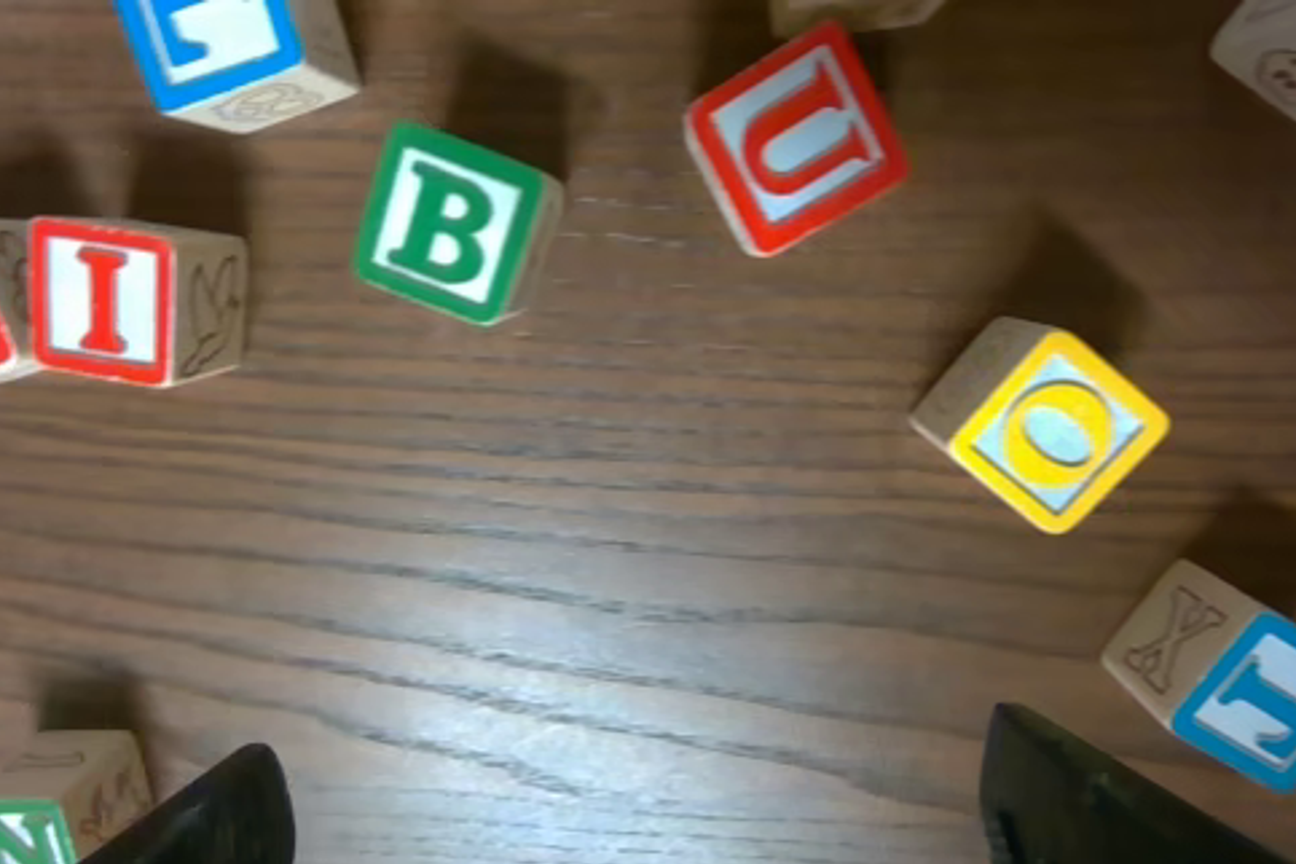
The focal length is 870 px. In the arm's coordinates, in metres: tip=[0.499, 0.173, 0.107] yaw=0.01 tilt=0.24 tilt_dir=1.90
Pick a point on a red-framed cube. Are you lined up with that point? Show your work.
Red-framed cube: at (138, 283)
Spot straight below the gripper: (646, 532)
Error right in the image ≈ -0.097 m
Error up in the image ≈ 0.056 m
Image right, in the arm's axes = (cos(yaw), sin(yaw)) = (cos(0.01), sin(0.01)) = (1.000, 0.010)
Image up, in the arm's axes = (-sin(yaw), cos(yaw)) = (-0.010, 1.000)
Move = error right × image right + error up × image up = -0.097 × (1.000, 0.010) + 0.056 × (-0.010, 1.000) = (-0.098, 0.055) m
Target = tip + move = (0.499, 0.173) + (-0.098, 0.055) = (0.401, 0.228) m
Distance to move = √((-0.098)² + 0.055²) = 0.112 m
Lined up (within 0.02 m)? 0.112 ≥ 0.02, so no
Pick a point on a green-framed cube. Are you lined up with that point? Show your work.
Green-framed cube: at (460, 226)
Spot straight below the gripper: (646, 532)
Error right in the image ≈ -0.033 m
Error up in the image ≈ 0.066 m
Image right, in the arm's axes = (cos(yaw), sin(yaw)) = (cos(0.01), sin(0.01)) = (1.000, 0.010)
Image up, in the arm's axes = (-sin(yaw), cos(yaw)) = (-0.010, 1.000)
Move = error right × image right + error up × image up = -0.033 × (1.000, 0.010) + 0.066 × (-0.010, 1.000) = (-0.034, 0.066) m
Target = tip + move = (0.499, 0.173) + (-0.034, 0.066) = (0.465, 0.239) m
Distance to move = √((-0.034)² + 0.066²) = 0.074 m
Lined up (within 0.02 m)? 0.074 ≥ 0.02, so no
